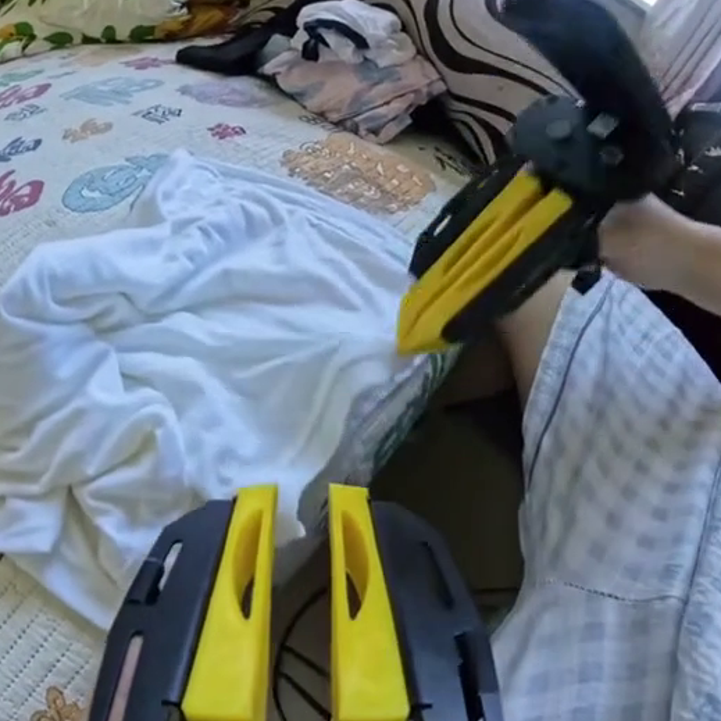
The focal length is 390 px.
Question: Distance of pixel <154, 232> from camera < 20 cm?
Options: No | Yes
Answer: No

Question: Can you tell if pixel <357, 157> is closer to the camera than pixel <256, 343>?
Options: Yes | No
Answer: No

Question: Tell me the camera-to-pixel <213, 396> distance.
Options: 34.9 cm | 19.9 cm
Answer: 34.9 cm

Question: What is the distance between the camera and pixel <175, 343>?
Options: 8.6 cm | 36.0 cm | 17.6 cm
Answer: 36.0 cm

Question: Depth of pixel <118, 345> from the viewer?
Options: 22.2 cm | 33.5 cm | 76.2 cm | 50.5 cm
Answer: 33.5 cm

